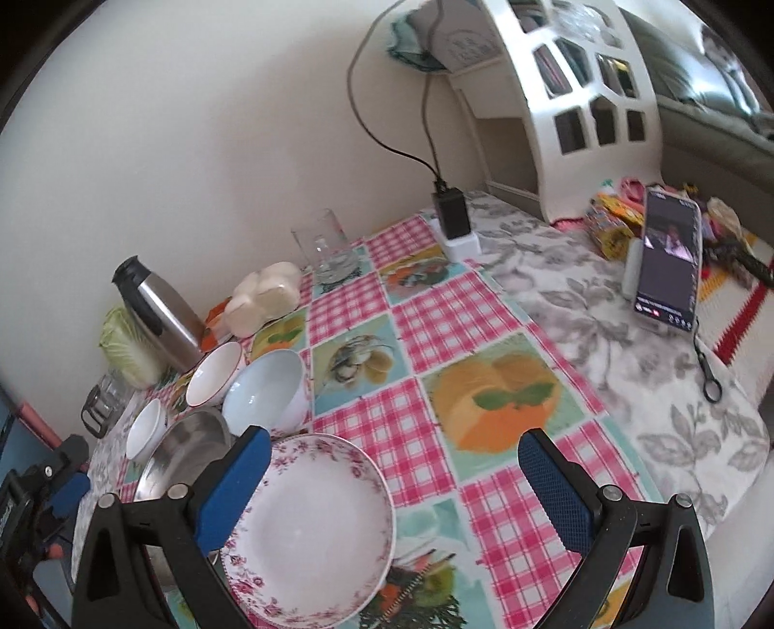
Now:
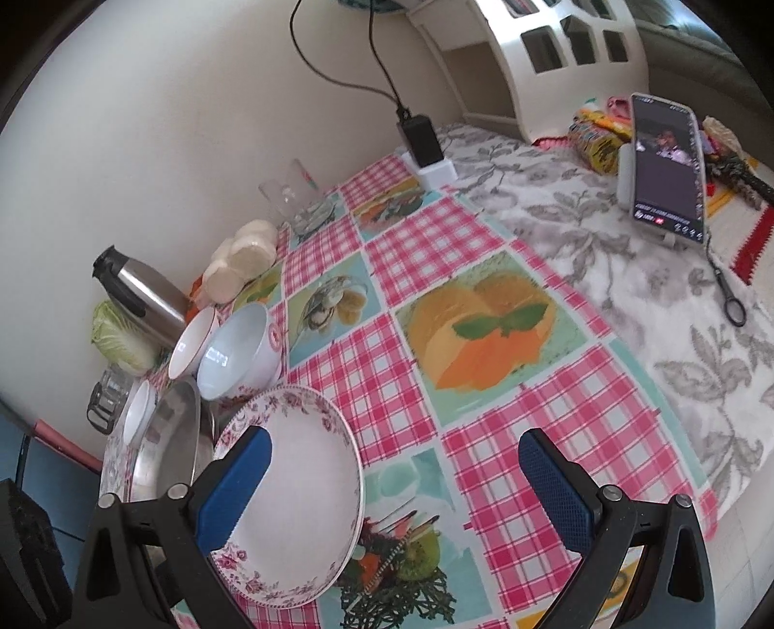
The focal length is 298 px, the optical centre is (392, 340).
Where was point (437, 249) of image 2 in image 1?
[460, 323]
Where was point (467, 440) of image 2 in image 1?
[481, 493]
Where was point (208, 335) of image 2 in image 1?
[235, 371]
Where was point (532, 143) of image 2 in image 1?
[551, 223]
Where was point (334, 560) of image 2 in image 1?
[359, 589]
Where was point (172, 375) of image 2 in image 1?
[192, 402]
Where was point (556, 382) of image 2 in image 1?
hidden
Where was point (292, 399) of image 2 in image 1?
[323, 447]
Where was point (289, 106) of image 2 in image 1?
[327, 152]
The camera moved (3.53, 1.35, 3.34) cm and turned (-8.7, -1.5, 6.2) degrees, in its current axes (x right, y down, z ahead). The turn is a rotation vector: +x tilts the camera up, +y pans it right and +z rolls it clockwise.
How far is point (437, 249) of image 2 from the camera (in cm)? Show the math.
Same point in image 1: (460, 323)
Lens distortion: small
Corrected for the turn = (460, 323) rotated by (8.7, 1.5, -6.2) degrees = (465, 269)
Disparity in x = 465 - 437 = 28 px
Pixels from centre = 465 - 392 = 73 px
Depth = (focal length * move right - pixels from centre * move ahead) / disparity = (298 * 3.53 - 73 * 3.34) / 28 = (1051.94 - 243.82) / 28 = 808.12 / 28 = 28.9 cm
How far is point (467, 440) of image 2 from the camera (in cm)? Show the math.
Same point in image 1: (481, 493)
Lens distortion: too large to triangulate
Estimated depth ≈ 17.2 cm
